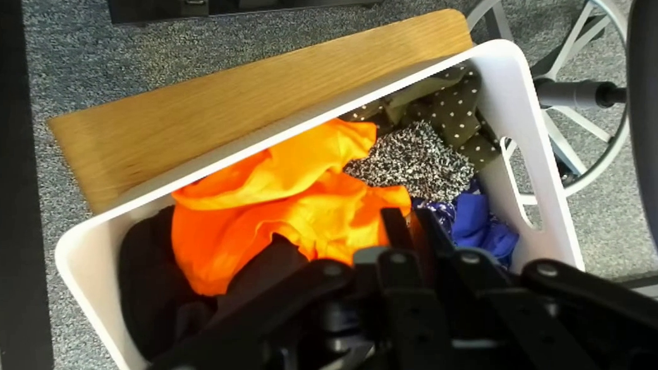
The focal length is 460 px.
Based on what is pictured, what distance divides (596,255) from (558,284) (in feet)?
5.24

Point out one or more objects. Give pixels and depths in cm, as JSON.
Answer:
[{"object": "cloth", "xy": [297, 217], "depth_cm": 41.2}, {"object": "box", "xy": [509, 81], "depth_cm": 38.7}]

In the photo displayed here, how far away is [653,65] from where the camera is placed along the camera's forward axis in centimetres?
52.9

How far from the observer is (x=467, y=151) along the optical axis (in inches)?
17.99

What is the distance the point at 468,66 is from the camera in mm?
420

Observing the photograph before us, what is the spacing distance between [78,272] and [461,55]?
0.33 metres

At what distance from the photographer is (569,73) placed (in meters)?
1.34

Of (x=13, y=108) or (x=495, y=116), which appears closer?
(x=495, y=116)

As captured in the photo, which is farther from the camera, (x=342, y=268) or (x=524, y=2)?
(x=524, y=2)

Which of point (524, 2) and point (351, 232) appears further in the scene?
point (524, 2)

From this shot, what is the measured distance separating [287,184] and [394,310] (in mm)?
296

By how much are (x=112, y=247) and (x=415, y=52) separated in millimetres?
366

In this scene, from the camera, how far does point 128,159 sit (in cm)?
47.7

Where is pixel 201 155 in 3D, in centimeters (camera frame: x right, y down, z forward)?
(-13.4, -3.2, 48.9)

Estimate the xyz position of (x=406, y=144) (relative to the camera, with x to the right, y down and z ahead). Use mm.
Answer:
(76, -41, 460)

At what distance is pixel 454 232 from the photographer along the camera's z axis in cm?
49.5

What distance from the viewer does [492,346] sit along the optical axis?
99mm

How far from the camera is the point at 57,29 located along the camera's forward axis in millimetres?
1043
